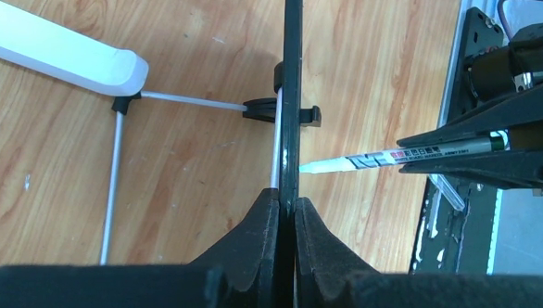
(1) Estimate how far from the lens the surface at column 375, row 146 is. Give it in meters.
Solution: 0.412 meters
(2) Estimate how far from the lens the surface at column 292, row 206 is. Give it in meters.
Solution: 0.125 meters
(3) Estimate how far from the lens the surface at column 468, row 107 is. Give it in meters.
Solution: 0.481 meters
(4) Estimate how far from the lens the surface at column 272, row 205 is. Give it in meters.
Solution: 0.123 meters
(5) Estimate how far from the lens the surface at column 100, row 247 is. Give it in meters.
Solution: 0.282 meters
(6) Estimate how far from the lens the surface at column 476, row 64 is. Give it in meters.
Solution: 0.474 meters
